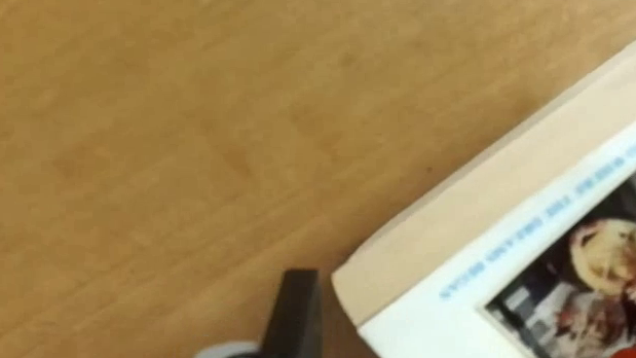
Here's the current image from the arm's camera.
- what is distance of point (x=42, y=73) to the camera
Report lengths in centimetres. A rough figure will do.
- 16 cm
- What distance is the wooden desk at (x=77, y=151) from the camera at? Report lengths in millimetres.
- 170 mm
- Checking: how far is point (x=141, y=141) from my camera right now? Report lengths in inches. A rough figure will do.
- 7 in
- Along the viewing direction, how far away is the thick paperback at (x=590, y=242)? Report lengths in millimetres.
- 164 mm
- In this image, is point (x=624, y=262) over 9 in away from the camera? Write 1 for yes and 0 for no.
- 0
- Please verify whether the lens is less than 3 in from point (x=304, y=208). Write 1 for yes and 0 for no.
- 0
